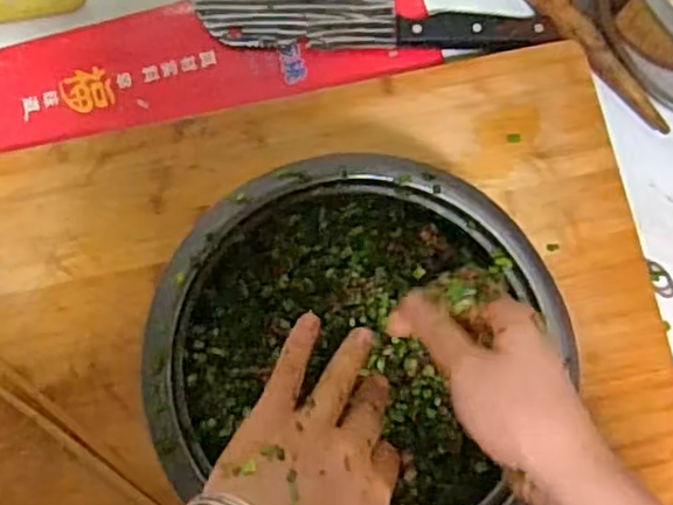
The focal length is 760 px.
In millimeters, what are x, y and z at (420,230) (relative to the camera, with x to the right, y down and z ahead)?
(53, -14, 497)

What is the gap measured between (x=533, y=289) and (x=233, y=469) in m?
0.230

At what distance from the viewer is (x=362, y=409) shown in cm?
38.6

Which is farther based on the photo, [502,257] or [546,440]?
[502,257]

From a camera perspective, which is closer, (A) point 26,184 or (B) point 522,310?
(B) point 522,310

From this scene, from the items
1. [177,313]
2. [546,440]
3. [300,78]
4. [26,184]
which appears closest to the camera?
[546,440]

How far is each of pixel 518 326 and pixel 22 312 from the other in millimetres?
377

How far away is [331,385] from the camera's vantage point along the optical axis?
379 mm

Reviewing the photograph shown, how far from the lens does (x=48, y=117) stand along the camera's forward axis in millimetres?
607

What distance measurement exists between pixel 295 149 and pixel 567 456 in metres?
0.332

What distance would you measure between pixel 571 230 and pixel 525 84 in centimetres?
12.4

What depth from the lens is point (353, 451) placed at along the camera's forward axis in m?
0.348

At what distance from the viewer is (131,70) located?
2.029 ft

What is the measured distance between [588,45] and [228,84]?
0.967 feet

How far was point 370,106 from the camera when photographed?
60.1 cm

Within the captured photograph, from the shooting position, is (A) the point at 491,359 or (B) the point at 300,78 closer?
(A) the point at 491,359

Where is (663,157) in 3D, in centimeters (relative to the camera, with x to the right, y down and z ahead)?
(26.5, -7.8, 64.3)

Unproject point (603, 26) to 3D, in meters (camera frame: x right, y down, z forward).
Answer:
(0.210, -0.180, 0.622)

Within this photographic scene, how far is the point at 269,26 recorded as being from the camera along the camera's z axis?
63.0 cm

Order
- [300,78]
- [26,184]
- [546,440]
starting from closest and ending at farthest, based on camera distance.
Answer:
1. [546,440]
2. [26,184]
3. [300,78]

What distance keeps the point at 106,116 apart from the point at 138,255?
5.11 inches

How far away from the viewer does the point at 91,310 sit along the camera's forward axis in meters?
0.558

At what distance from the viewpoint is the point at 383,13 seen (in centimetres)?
63.4
